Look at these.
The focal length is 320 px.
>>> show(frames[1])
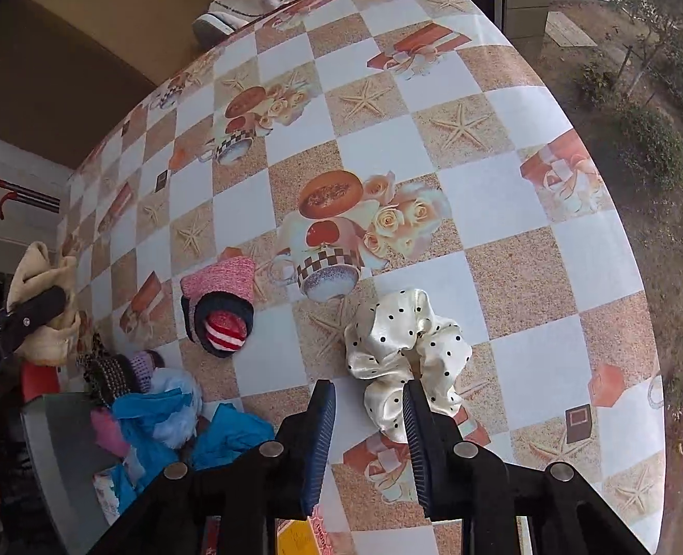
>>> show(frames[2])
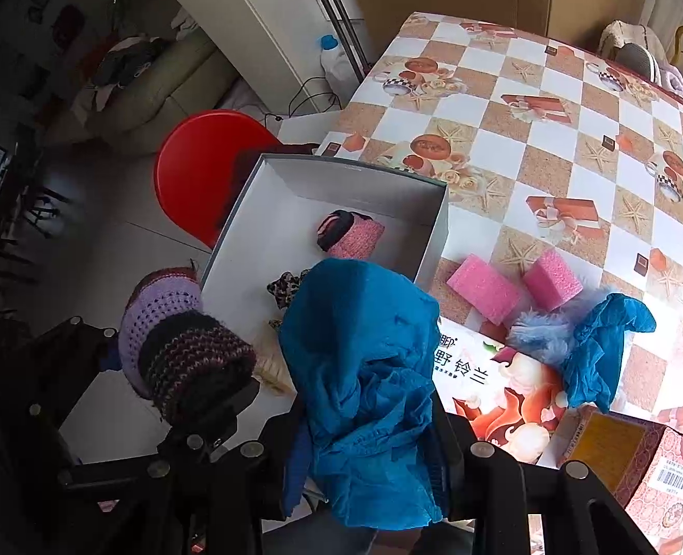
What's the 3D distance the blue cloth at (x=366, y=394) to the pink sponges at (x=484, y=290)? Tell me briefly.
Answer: 24.7 cm
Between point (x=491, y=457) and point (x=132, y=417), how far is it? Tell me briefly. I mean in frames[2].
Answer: Estimated: 163.9 cm.
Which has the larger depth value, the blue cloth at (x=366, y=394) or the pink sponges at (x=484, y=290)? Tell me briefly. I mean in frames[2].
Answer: My answer is the pink sponges.
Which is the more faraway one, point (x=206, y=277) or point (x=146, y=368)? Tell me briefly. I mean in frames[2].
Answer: It's point (x=206, y=277).
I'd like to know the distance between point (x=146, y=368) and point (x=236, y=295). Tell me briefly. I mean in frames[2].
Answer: Just about 24.7 cm.
